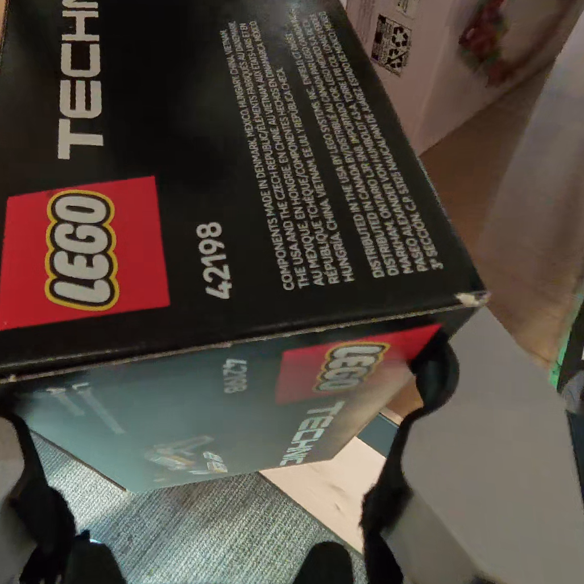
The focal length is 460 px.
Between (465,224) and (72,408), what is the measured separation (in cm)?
23.5

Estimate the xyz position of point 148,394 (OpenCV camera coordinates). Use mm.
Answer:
(-28, 20, 83)

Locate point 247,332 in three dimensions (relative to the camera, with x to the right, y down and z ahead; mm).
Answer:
(-8, 7, 74)

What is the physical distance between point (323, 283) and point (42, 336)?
0.156ft

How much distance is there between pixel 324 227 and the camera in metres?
0.09

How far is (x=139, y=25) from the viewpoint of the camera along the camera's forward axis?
112 mm

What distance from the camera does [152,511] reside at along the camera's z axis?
77.3cm

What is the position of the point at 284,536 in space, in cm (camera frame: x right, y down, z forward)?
(-2.3, 41.8, 77.0)

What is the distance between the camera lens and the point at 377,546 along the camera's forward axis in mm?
102

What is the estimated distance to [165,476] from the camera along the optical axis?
0.14 m

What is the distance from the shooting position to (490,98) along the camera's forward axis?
30.3 centimetres

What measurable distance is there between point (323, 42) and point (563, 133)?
0.783ft

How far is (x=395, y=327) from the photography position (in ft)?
0.27

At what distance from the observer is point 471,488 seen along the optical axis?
73 millimetres

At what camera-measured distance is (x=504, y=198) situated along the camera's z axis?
27.6cm
